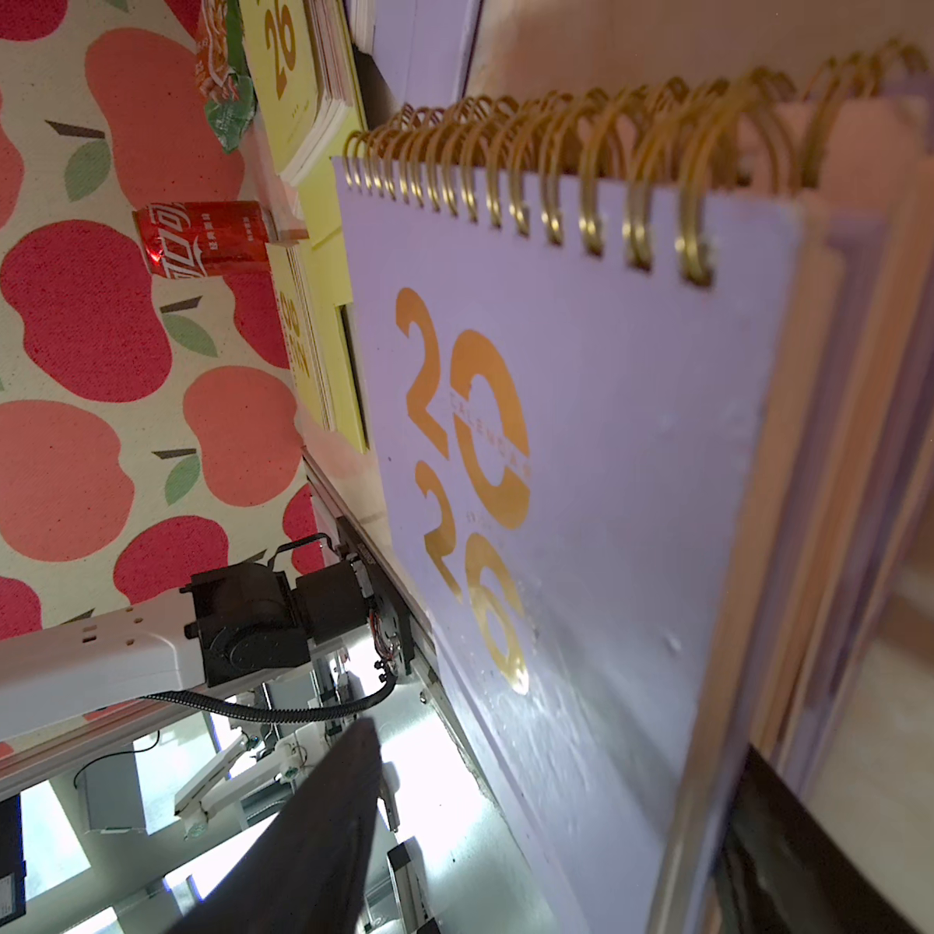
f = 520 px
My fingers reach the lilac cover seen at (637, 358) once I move 0.5 inches to the right, 2.7 inches up and 0.0 inches forward.
